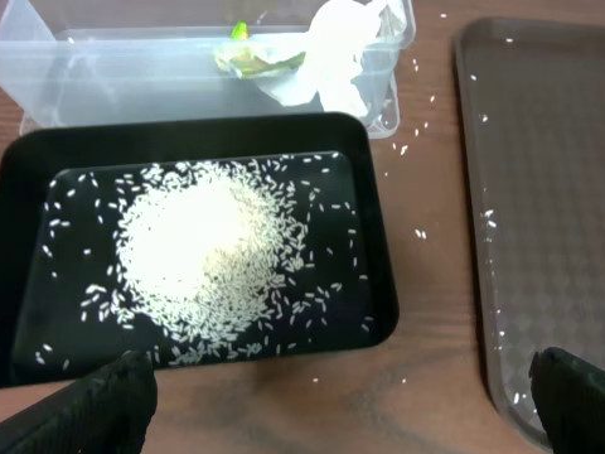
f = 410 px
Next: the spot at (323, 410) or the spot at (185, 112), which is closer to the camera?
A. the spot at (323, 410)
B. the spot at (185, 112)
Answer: A
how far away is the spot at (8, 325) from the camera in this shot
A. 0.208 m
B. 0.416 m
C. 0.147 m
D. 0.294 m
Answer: D
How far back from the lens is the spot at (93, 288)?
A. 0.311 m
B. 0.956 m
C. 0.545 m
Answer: A
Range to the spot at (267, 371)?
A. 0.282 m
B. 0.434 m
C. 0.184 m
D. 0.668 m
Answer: A
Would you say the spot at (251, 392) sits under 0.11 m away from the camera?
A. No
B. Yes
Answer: A
